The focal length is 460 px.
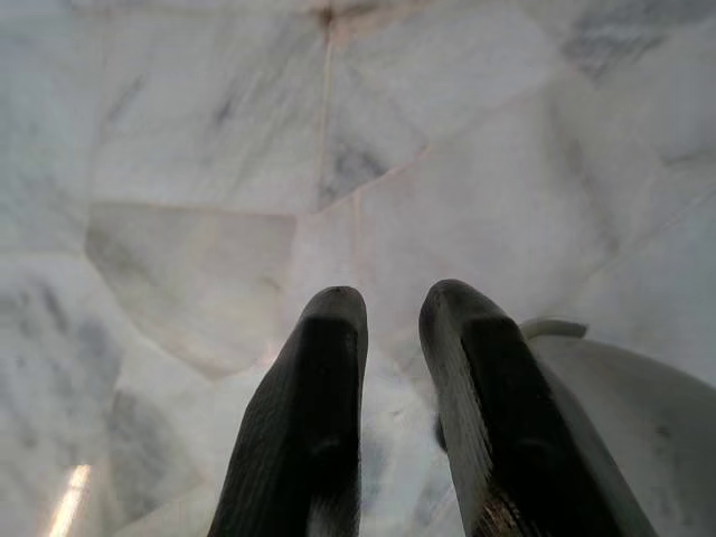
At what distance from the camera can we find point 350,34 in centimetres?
66.9

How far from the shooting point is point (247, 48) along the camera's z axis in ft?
2.276

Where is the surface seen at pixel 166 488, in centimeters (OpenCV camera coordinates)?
(-30.1, 34.1, 69.0)

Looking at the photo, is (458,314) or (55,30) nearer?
(458,314)

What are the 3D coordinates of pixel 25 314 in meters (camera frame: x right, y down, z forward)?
(-0.553, 0.080, 0.737)

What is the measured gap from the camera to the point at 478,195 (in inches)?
25.12

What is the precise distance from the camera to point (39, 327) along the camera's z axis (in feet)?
2.399

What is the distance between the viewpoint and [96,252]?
729 millimetres

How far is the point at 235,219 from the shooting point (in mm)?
679

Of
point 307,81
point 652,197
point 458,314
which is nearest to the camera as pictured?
point 458,314

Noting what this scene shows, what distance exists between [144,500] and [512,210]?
705 mm

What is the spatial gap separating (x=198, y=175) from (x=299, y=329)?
676 mm

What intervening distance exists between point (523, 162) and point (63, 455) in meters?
0.839

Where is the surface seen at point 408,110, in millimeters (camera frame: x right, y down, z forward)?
(67, -225, 653)

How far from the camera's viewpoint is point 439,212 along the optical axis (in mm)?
643

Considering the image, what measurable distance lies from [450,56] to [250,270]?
42.5cm

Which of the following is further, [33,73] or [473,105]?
[33,73]

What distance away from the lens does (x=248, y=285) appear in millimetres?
672

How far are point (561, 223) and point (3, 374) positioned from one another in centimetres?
89.8

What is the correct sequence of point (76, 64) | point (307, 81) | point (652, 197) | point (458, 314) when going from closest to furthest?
point (458, 314) < point (652, 197) < point (307, 81) < point (76, 64)

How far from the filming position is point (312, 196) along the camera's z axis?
0.664 m

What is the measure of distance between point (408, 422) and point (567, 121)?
476mm
